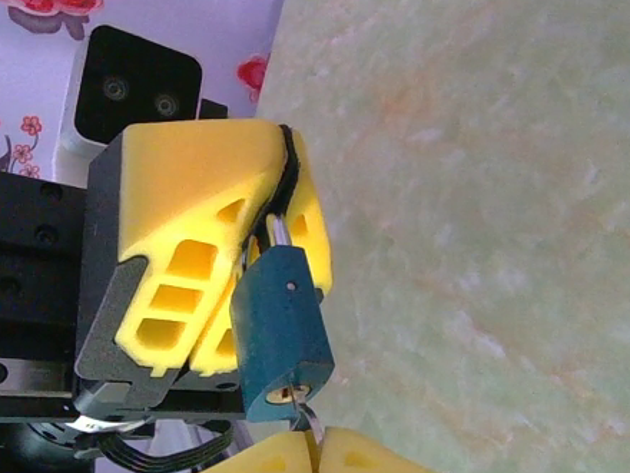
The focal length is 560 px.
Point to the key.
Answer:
[314, 424]

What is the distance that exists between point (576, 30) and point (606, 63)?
0.024 m

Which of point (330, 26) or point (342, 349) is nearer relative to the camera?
point (342, 349)

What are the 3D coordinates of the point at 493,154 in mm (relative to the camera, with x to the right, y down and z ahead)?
(83, -38, 262)

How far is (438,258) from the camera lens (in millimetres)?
284

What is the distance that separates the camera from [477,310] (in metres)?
0.255

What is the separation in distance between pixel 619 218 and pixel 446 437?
0.126 metres

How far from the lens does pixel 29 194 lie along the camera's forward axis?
0.524ft

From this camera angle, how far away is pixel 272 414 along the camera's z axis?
0.104 m

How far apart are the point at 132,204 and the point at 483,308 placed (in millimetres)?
182

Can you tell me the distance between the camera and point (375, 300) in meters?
0.328

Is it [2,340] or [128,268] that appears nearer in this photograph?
[128,268]

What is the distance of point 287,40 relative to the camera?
0.525 metres

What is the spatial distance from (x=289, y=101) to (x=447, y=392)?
0.313 meters

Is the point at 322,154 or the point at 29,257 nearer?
the point at 29,257

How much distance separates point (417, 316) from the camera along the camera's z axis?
29.2cm

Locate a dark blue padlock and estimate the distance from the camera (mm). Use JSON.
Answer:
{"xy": [282, 328], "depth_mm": 97}

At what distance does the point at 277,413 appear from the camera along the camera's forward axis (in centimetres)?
10.4

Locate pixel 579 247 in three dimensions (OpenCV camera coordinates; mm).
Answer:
(100, 4, 213)
